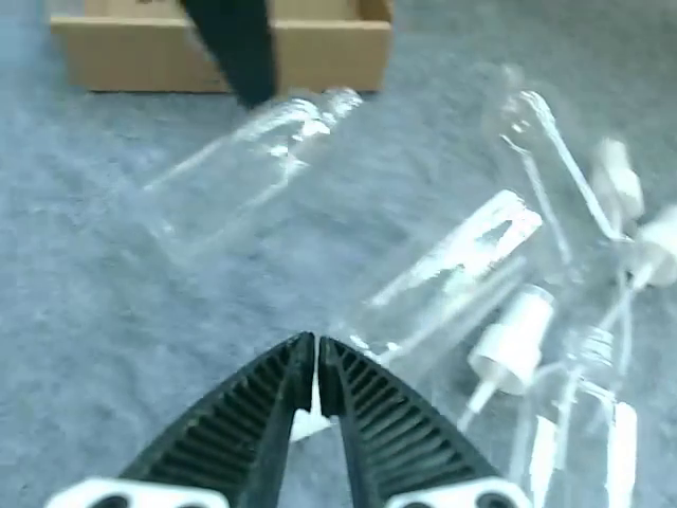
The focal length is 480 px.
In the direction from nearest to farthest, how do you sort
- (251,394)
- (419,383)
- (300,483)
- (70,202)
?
(251,394) → (300,483) → (419,383) → (70,202)

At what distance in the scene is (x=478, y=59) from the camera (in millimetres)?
280

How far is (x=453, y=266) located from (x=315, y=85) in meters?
0.120

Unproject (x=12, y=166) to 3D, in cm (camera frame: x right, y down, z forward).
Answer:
(-15.3, -4.0, 21.6)

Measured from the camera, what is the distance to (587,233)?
0.231 metres

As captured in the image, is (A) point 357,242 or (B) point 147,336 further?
(A) point 357,242

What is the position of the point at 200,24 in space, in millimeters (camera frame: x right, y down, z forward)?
(-37, -56, 117)

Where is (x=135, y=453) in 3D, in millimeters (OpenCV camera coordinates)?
(-75, 70, 168)

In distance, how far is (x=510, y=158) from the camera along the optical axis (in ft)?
0.814

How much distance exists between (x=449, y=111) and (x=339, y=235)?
100 millimetres

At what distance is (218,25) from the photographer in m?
0.117

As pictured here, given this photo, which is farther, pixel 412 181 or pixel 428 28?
pixel 428 28

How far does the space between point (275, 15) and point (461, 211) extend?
0.159 m

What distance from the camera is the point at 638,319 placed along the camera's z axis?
0.212 metres

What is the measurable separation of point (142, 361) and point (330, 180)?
0.114 m

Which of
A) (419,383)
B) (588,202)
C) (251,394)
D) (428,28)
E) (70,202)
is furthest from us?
(428,28)

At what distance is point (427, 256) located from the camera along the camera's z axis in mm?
217

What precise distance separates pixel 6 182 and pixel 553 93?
0.282 m

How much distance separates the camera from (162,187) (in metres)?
0.219

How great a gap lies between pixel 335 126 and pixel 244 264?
0.089 m

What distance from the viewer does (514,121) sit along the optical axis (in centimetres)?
26.0

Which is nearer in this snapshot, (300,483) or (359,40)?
(300,483)

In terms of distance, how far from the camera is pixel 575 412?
0.623ft
